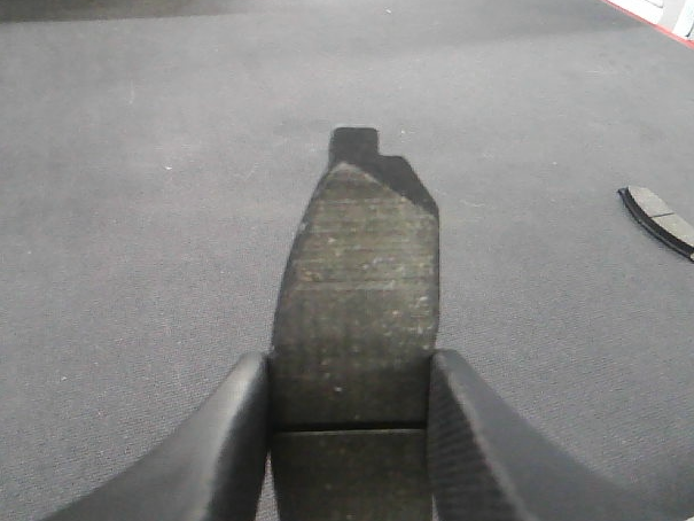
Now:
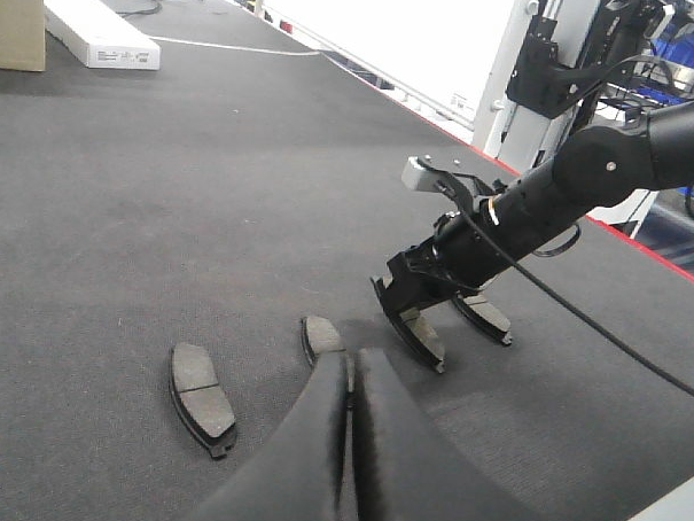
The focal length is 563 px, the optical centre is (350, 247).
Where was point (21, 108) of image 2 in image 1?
[190, 30]
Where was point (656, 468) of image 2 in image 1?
out of view
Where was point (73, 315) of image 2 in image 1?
[253, 230]
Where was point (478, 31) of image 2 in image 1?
out of view
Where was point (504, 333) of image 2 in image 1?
[693, 249]
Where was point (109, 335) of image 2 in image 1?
[285, 249]
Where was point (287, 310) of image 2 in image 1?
[446, 225]
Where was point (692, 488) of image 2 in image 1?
out of view
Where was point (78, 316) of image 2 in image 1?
[257, 231]
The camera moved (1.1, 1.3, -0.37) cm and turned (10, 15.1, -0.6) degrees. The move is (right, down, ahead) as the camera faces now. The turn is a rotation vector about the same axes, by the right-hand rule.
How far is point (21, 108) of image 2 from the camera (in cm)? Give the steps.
Same point in image 1: (190, 30)
Lens distortion: small
With the camera's turn undone = (190, 30) rotated by (-10, -15.1, 0.6) degrees = (28, 117)
Disparity in y = 117 - 108 = 9 px, too small to triangulate
Depth ≈ 82.7 cm
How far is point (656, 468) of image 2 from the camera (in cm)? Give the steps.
Same point in image 1: out of view, so can't triangulate
Depth ≈ 50.1 cm
